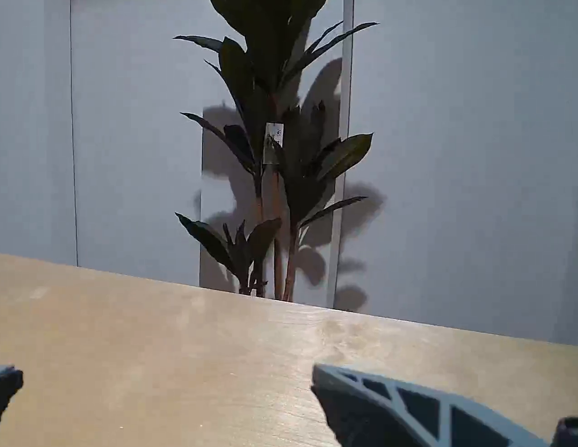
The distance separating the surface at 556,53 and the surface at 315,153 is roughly 34 in.
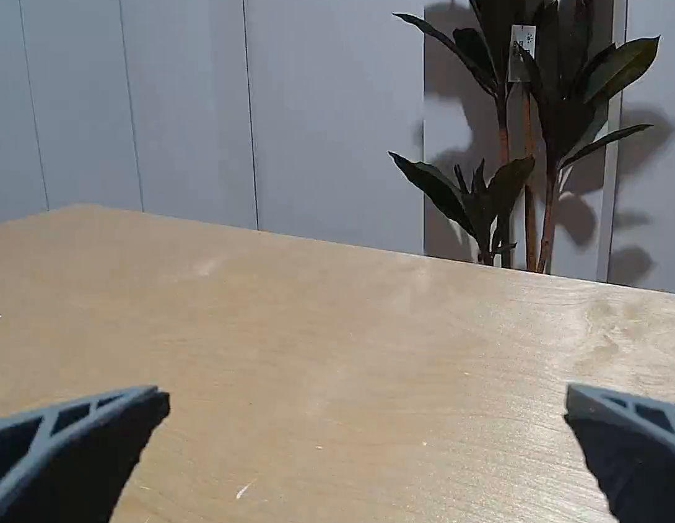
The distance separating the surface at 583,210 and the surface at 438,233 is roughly 17 in.
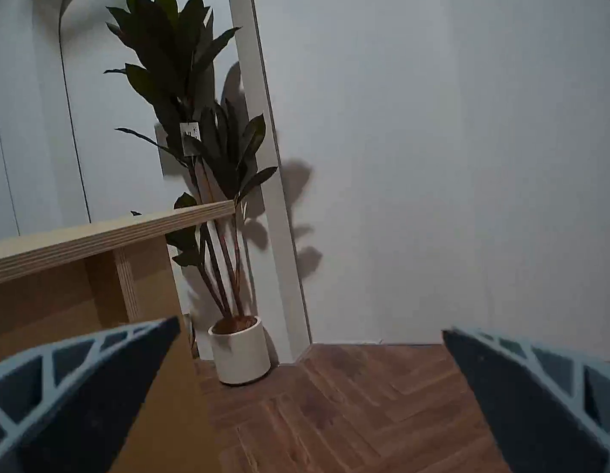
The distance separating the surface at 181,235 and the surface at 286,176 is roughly 21 in.
